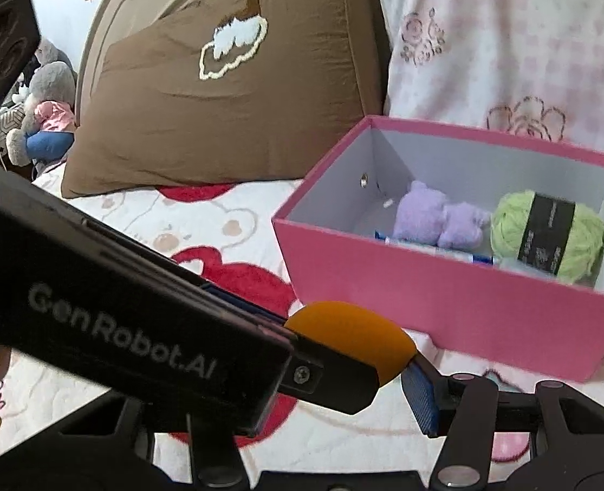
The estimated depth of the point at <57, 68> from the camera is forty-two inches.
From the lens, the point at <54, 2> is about forty inches away.
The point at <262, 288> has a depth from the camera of seventeen inches.
